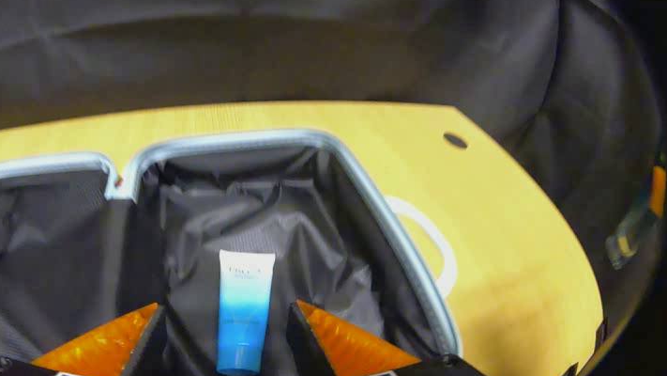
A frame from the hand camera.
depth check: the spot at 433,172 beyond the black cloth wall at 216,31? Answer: yes
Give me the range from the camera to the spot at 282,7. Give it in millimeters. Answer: 370 millimeters
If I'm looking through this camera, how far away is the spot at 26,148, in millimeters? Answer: 265 millimeters
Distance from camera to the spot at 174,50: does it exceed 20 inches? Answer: no
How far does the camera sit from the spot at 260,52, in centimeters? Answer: 41.5 centimeters
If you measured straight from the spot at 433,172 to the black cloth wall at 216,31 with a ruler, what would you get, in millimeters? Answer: 412 millimeters
